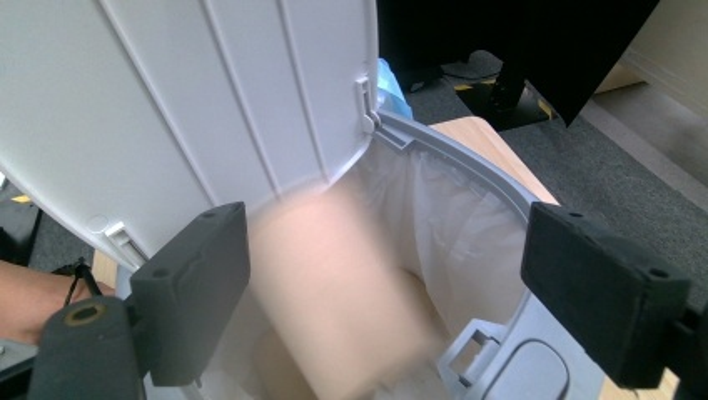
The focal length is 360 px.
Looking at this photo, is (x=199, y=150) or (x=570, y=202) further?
(x=570, y=202)

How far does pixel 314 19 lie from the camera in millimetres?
170

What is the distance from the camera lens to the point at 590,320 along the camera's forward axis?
0.230 ft

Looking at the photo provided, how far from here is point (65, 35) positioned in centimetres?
11.3

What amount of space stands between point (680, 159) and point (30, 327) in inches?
77.74

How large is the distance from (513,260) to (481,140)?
14.46 inches

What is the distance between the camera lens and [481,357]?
135 millimetres

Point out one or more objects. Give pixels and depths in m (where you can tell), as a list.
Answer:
- blurred cardboard tube [349,300]
- lid [192,100]: 0.149 m
- liner bag [450,232]: 0.241 m

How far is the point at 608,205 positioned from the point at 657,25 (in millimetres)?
725

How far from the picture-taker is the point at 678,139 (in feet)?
4.997

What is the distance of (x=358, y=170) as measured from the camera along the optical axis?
0.255 meters

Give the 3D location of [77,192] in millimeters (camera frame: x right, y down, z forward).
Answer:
(-102, -3, 134)

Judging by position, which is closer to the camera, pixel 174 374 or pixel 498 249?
pixel 174 374

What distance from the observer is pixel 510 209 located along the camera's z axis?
7.76 inches

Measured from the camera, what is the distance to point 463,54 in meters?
1.618

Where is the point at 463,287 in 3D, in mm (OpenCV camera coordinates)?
(77, 62, 253)

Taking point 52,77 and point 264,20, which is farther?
point 264,20

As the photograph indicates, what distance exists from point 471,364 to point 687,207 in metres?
1.639
